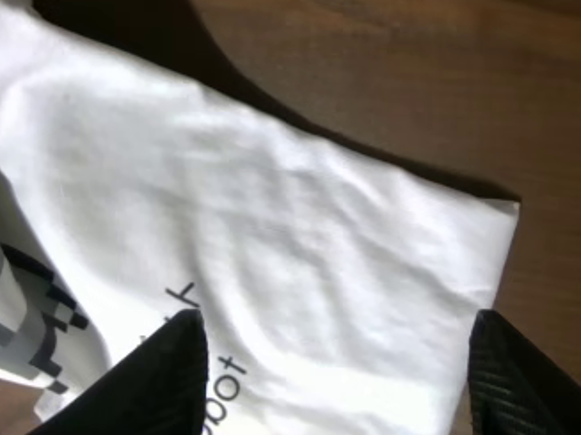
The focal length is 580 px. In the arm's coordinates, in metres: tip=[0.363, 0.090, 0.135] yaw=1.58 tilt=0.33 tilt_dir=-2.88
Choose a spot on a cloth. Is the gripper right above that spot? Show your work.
Cloth: pixel (36, 197)
Spot straight below the gripper: (369, 189)
Gap right in the picture: about -0.133 m
Gap up in the picture: about -0.004 m
Picture right, in the arm's axes = (cos(yaw), sin(yaw)) = (cos(1.58), sin(1.58)) = (-0.009, 1.000)
Picture up, in the arm's axes = (-sin(yaw), cos(yaw)) = (-1.000, -0.009)
Move = gap right * picture right + gap up * picture up = -0.133 * (-0.009, 1.000) + (-0.004) * (-1.000, -0.009) = (0.005, -0.133) m
Goal = tip + move = (0.363, 0.090) + (0.005, -0.133) = (0.368, -0.043) m
Distance to move = sqrt(0.005^2 + (-0.133)^2) = 0.133 m
Lined up (within 0.02 m)? 0.133 >= 0.02, so no
